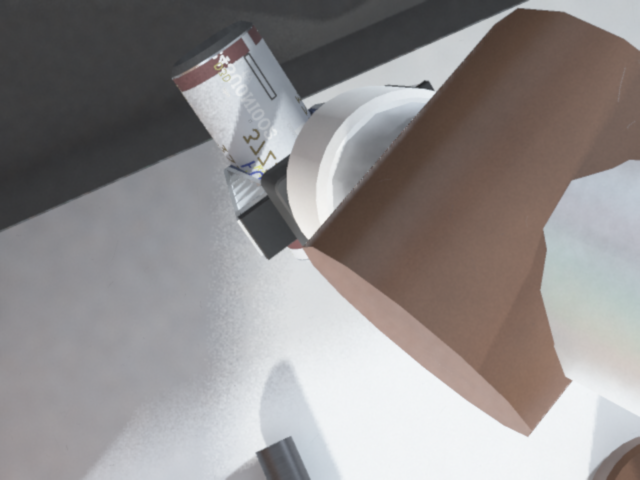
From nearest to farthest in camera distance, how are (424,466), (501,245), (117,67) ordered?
(501,245)
(117,67)
(424,466)

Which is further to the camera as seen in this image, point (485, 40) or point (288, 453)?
point (288, 453)

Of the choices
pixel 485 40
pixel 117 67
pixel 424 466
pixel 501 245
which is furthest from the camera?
pixel 424 466

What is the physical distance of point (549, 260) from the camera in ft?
0.750

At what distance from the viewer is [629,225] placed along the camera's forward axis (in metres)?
0.219

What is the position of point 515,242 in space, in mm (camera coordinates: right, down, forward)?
(49, 1, 229)

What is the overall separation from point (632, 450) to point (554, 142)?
42.4 centimetres

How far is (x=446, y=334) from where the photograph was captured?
22.5cm

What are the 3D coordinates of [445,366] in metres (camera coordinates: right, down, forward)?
(0.036, 0.036, 0.262)

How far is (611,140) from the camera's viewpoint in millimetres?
234

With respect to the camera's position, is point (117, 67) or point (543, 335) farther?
point (117, 67)

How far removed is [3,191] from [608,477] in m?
0.479

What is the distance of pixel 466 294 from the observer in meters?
0.227

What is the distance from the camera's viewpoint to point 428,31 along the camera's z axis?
77.7 centimetres

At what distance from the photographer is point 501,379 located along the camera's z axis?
0.229 m

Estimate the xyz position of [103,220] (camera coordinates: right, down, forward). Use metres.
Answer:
(-0.155, -0.014, 0.659)

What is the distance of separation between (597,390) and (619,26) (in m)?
0.511

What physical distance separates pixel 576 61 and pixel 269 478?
431 mm

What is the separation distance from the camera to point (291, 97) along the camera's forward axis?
0.499 m

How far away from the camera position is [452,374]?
26.5 cm

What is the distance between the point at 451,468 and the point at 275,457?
122mm

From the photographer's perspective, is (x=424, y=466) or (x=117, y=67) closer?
(x=117, y=67)

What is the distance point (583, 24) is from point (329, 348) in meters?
0.424
